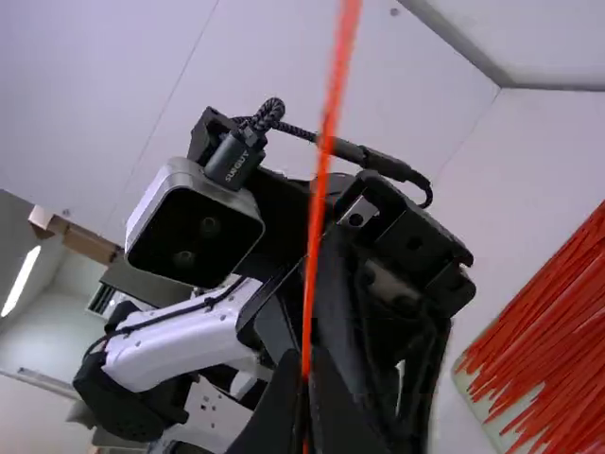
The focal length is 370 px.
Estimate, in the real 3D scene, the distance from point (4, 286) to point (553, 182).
about 478.5 centimetres
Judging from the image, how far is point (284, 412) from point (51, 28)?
about 89.2 centimetres
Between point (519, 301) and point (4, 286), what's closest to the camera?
point (519, 301)
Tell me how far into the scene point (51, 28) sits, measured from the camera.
about 69.5 centimetres
